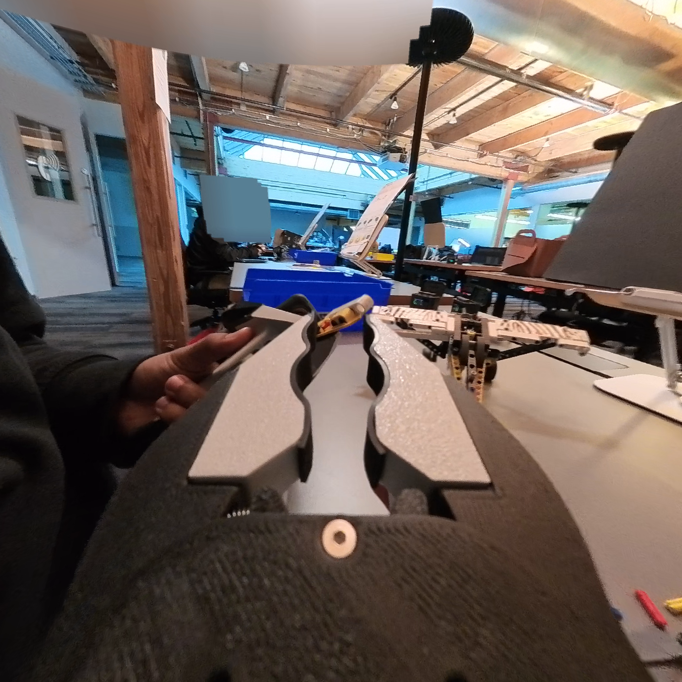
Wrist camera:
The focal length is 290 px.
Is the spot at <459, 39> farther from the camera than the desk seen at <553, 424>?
Yes.
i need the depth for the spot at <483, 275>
2.21m.
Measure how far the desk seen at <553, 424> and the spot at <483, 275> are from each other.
2.16m.
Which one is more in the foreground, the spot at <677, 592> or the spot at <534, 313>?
The spot at <677, 592>.
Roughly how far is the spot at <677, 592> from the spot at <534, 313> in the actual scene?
4.09m.
